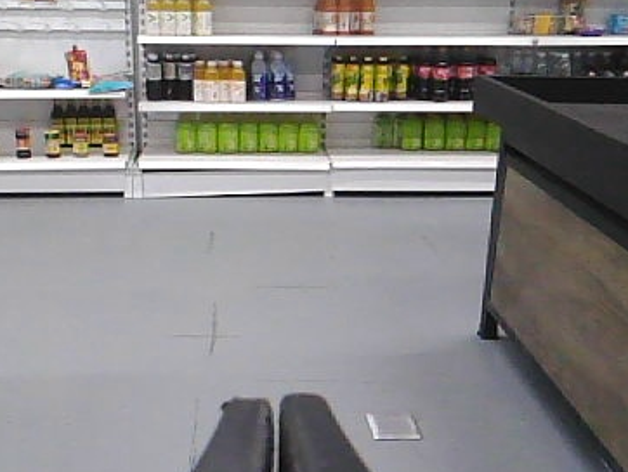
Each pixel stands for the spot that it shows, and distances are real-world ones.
I'd like to know the distance between the point at [54, 458] and the point at [16, 115].
2.58 m.

So which is further, the point at [16, 115] or the point at [283, 394]?
The point at [16, 115].

Estimate the distance between the camera and the point at [54, 458].
1.83 m.

Please report the distance between the lens and the point at [219, 25].
4.04 m.

What is the Euclidean distance between the point at [283, 394] and the point at [219, 25]?
2.39 m.

What is the true 3D distance from the point at [571, 467] to the point at [248, 19]?
2.80 m.

Depth check: is the point at [571, 467] in front of the point at [248, 19] from the camera's point of view?
Yep.

